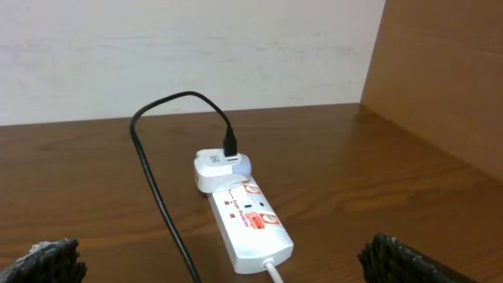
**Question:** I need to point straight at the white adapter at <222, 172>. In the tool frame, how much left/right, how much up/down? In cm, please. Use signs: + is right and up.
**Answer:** (0.7, -8.8)

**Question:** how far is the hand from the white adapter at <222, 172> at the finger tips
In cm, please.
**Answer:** 25.6

